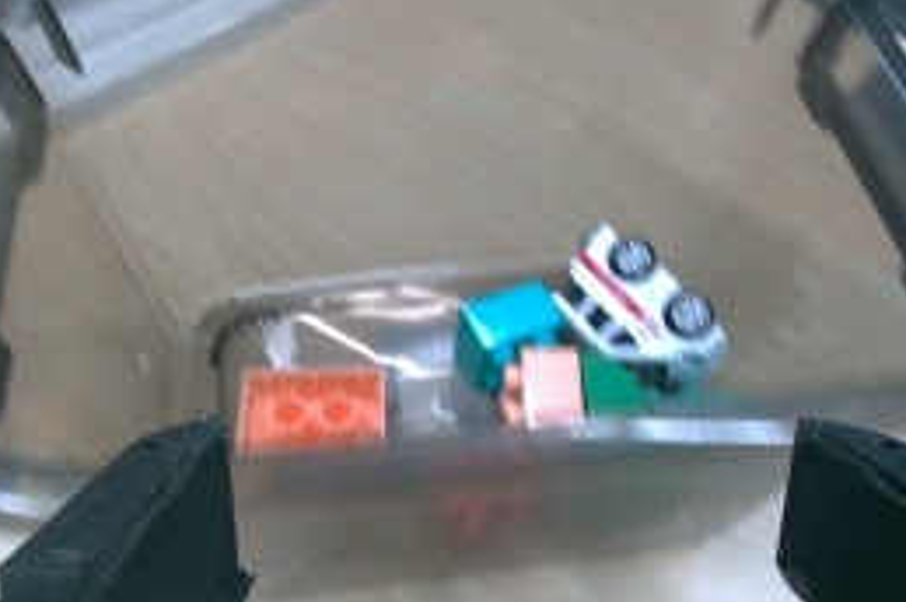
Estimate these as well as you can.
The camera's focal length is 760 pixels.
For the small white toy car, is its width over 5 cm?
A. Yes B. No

B

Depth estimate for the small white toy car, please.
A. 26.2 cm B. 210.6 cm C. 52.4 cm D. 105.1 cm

A

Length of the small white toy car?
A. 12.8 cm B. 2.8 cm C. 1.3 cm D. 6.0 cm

D

